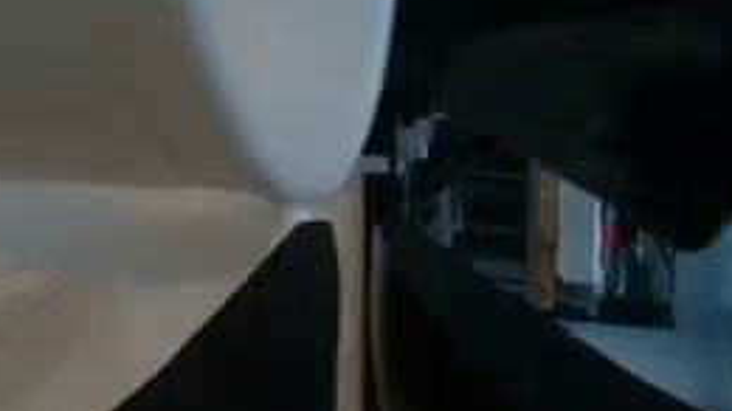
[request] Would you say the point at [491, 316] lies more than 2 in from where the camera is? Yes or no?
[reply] yes
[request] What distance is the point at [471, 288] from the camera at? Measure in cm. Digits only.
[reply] 8.8
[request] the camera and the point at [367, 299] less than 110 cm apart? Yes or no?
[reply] yes
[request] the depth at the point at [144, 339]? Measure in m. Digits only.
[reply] 0.269
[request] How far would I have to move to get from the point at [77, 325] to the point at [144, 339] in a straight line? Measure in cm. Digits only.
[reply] 4.4
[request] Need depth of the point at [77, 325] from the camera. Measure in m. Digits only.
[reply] 0.226
